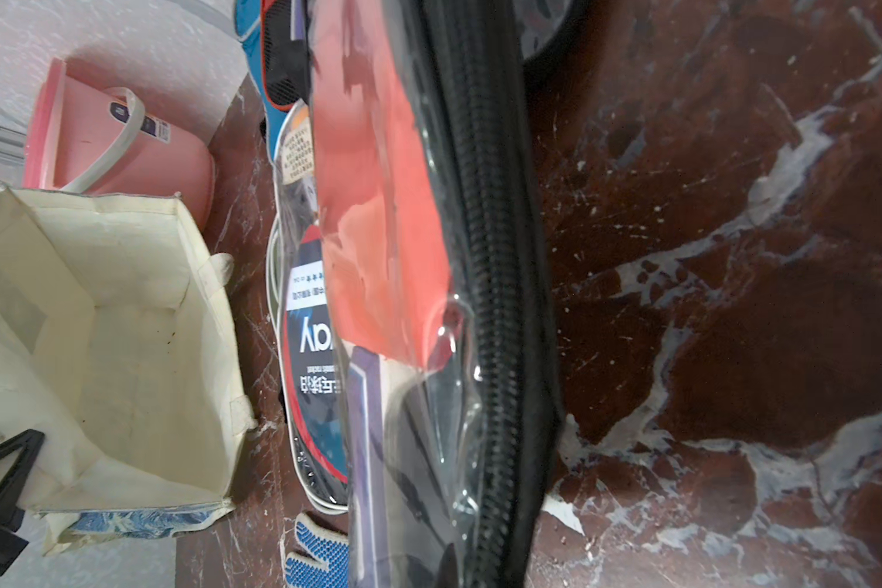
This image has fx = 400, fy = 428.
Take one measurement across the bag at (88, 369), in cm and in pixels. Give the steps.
Physical size ≈ 32.3 cm
Edge pixels: (81, 512), (97, 198)
Apparent size = √((97 - 81)² + (512 - 198)²) = 314 px
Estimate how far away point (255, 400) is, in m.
0.457
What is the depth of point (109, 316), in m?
0.525
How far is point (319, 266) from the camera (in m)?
0.265
